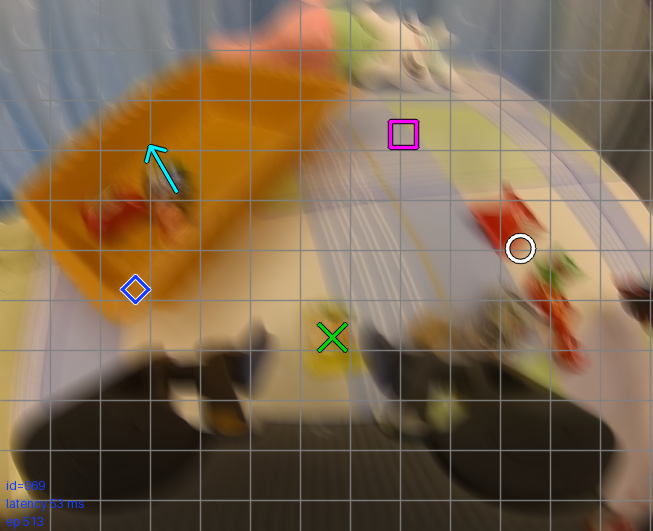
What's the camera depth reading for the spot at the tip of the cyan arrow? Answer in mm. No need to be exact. 281
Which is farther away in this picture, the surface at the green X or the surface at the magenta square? surface at the magenta square
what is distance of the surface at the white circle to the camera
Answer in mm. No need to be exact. 231
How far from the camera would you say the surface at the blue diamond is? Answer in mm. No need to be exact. 129
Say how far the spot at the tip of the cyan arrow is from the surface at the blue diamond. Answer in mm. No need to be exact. 230
